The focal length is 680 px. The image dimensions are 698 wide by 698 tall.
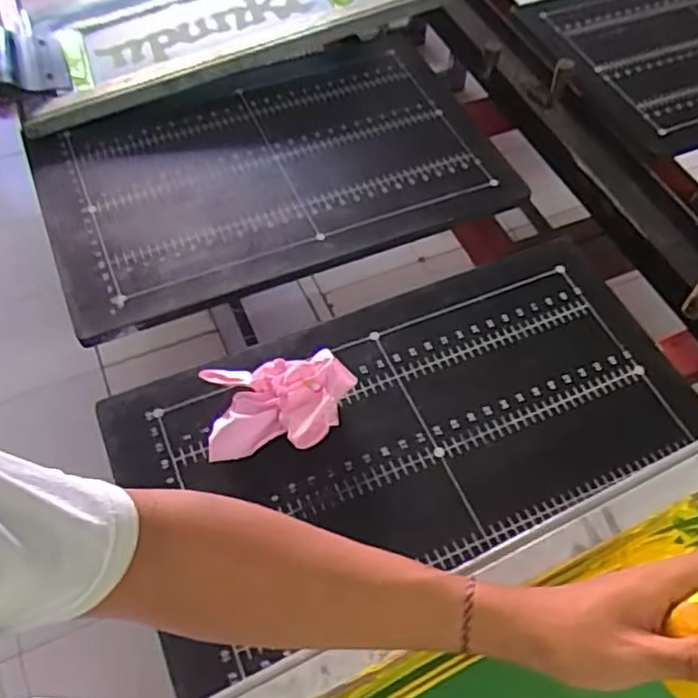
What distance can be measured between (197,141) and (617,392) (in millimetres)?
667

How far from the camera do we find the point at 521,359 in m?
0.75

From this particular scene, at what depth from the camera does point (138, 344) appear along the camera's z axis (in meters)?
1.71

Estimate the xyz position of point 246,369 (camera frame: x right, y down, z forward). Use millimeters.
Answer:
(-110, 23, 735)

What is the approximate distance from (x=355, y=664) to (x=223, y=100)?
0.81 meters

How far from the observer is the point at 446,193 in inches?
34.97

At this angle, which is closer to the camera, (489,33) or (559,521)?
(559,521)

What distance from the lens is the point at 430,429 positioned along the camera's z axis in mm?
705

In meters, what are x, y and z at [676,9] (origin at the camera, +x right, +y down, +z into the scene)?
(0.504, -0.522, 1.051)

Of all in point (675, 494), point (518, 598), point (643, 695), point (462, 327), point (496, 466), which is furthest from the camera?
point (462, 327)

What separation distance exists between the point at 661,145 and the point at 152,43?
78.0cm

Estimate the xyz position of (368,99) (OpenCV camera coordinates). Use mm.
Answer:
(29, -377, 1040)

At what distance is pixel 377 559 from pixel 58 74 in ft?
3.00

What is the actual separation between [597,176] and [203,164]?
21.08 inches

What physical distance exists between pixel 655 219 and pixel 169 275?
61.1cm

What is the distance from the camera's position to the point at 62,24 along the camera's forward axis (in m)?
1.12

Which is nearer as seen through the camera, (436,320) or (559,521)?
(559,521)

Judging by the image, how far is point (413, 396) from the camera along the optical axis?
72.6cm

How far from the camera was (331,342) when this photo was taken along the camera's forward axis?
30.16 inches

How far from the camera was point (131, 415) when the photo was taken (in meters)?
0.72

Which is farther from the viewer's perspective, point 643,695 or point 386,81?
point 386,81

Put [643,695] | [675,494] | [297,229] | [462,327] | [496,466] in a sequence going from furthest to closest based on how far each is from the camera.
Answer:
[297,229], [462,327], [496,466], [675,494], [643,695]

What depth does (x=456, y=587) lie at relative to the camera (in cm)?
39.4
